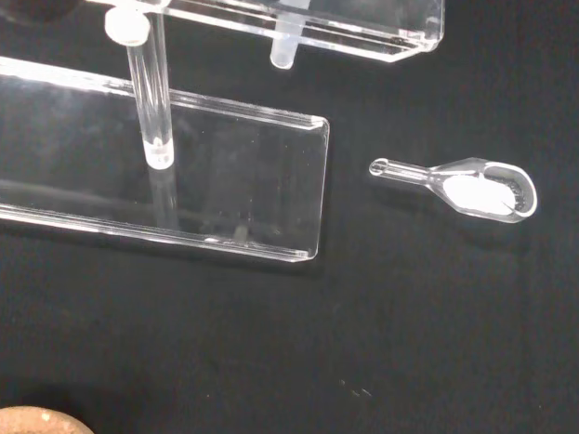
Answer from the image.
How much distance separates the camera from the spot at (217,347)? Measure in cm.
The spot at (217,347) lies at roughly 30.8 cm from the camera.
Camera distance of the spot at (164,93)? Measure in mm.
Looking through the camera, the spot at (164,93) is about 267 mm away.
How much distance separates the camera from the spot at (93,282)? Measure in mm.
Along the camera's viewing axis, the spot at (93,282) is 310 mm out.
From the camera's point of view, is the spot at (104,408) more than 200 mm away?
Yes
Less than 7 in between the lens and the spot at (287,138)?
No
